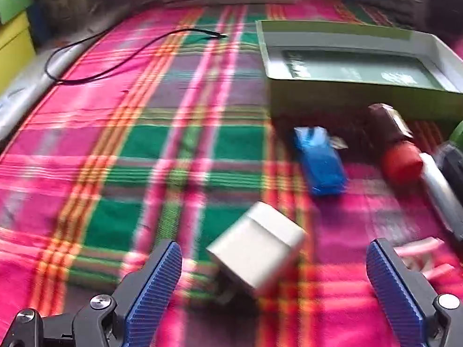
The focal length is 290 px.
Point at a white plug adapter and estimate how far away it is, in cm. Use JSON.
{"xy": [256, 253], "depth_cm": 13.5}
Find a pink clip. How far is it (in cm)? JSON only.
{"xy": [423, 260], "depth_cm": 13.9}
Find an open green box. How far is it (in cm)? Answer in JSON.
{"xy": [367, 73], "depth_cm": 29.8}
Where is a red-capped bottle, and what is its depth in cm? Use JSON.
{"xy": [395, 148], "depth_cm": 18.1}
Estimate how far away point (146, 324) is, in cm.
7.3
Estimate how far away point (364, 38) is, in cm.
33.7
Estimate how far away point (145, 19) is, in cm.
42.7
